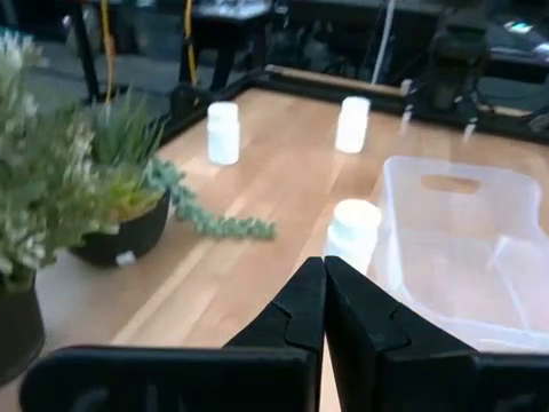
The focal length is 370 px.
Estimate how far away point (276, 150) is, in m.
0.528
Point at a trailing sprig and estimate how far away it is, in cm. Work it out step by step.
Pixel: (164, 176)
Edge pixels: (145, 173), (251, 237)
Span in the image = sqrt((251 - 145)**2 + (237 - 173)**2) = 124 px
Actual span ~ 11.7 cm
Depth = focal length * actual span / span in the image = 370 * 11.7 / 124 = 34.9 cm
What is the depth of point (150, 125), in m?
0.329
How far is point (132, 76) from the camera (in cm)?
315.8
